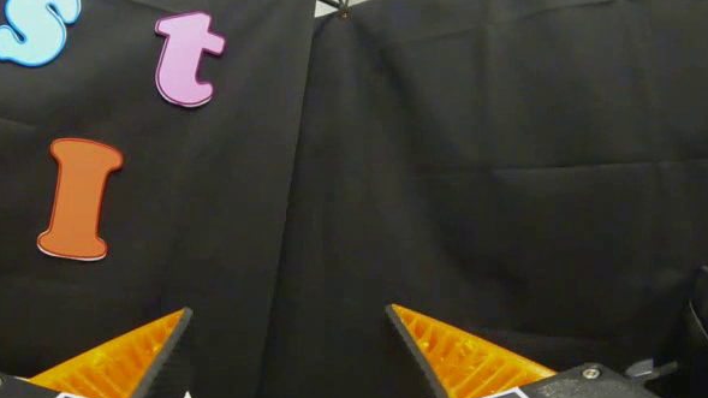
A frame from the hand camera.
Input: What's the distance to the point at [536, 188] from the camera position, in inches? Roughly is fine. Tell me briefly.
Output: Relative to the camera, the point at [536, 188] sits at a depth of 23 inches.
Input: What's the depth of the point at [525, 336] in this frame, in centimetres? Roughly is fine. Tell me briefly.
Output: The camera is separated from the point at [525, 336] by 56 centimetres.
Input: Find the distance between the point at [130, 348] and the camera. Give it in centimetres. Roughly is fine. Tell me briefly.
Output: In camera coordinates, the point at [130, 348] has a depth of 11 centimetres.
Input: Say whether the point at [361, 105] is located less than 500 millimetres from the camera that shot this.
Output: No.
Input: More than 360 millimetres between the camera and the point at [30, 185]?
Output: Yes.
